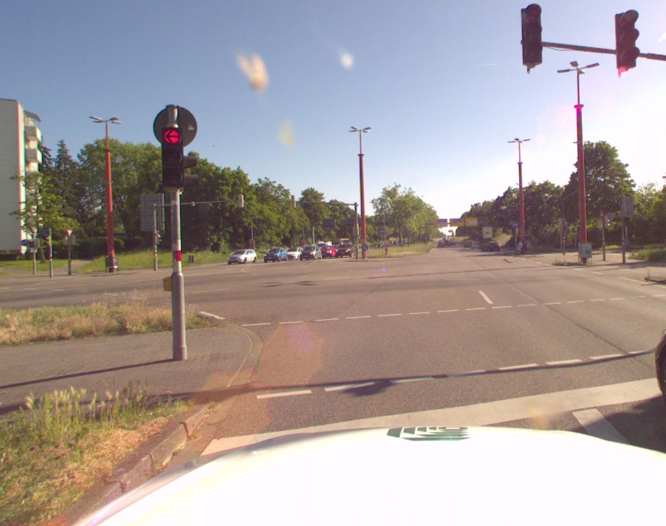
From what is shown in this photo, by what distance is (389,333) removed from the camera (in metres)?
8.87

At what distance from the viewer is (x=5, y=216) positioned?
210 feet

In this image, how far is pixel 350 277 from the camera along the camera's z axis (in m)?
22.3

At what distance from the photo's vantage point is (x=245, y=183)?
6986cm

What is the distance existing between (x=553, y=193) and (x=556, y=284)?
5780cm

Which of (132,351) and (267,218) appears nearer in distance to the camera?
(132,351)

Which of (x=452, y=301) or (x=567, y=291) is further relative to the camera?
(x=567, y=291)

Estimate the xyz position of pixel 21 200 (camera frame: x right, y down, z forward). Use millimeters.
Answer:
(-35811, -7472, 65923)

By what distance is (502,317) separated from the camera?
31.3 ft

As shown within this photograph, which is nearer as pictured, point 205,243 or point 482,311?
point 482,311

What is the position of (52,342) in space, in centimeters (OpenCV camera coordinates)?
(-480, 136, 986)

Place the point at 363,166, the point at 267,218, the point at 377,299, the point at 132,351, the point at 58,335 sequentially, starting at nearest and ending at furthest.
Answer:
1. the point at 132,351
2. the point at 58,335
3. the point at 377,299
4. the point at 363,166
5. the point at 267,218

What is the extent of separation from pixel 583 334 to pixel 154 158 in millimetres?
84913

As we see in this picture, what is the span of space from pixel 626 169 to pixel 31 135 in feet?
245

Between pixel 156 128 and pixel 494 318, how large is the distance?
676cm

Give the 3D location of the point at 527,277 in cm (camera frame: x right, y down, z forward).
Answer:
(811, 60, 1926)

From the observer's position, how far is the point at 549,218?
6959 centimetres

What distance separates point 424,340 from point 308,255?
44.3 m

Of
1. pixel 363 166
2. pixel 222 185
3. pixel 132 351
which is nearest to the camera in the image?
pixel 132 351

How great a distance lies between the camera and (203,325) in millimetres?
10480

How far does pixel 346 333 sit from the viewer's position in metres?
8.89

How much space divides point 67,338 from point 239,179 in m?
61.3

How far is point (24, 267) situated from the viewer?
53360 millimetres
